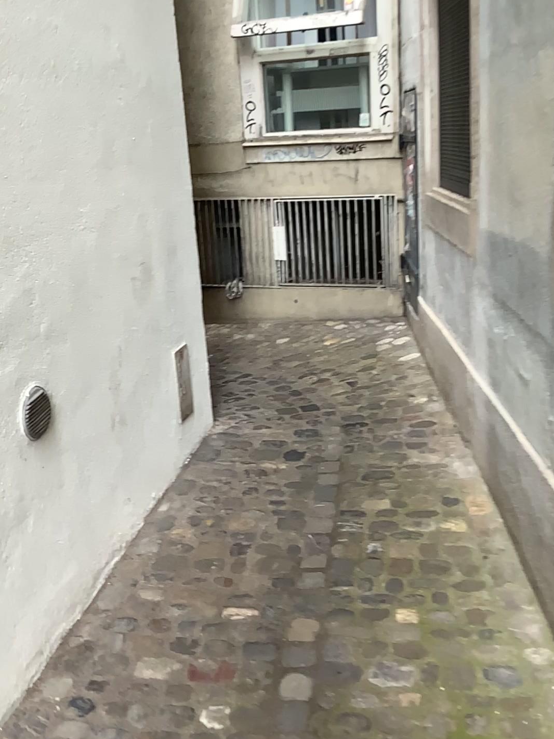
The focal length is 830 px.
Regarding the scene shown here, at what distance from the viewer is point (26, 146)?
7.25ft

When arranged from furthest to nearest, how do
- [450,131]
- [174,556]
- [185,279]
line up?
[450,131], [185,279], [174,556]

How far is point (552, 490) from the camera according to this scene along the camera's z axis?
7.25 ft

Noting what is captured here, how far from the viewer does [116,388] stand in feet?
9.13

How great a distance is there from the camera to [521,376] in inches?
97.5

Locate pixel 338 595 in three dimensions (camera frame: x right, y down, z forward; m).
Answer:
(0.19, 0.69, 2.55)

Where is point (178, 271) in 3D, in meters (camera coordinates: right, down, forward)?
(-0.40, -0.40, 3.37)

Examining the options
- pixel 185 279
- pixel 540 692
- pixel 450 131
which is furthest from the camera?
pixel 450 131

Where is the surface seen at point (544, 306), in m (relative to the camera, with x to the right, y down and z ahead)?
(0.71, -0.17, 2.18)

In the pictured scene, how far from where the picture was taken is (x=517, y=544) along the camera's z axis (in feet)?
8.58

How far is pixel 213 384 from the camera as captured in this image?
4404 millimetres

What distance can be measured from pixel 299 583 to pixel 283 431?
1.17 meters

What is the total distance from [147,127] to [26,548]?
159cm

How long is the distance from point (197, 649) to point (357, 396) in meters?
1.94

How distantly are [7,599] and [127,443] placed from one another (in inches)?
32.1

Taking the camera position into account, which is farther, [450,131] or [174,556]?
[450,131]

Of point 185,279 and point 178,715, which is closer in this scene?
point 178,715

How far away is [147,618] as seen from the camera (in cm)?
250

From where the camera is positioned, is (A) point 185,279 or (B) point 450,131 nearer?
(A) point 185,279

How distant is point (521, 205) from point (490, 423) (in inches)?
34.0

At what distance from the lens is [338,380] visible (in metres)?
4.32

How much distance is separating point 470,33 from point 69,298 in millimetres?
1657

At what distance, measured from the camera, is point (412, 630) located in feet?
7.76
